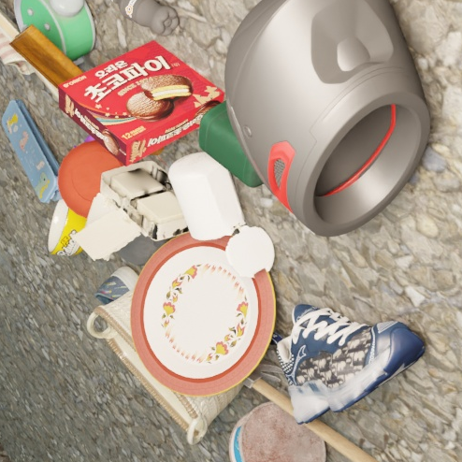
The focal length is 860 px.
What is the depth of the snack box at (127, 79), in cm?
105.1
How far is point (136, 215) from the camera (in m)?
1.146
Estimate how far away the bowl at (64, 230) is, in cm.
147.3
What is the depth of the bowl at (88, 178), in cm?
127.3
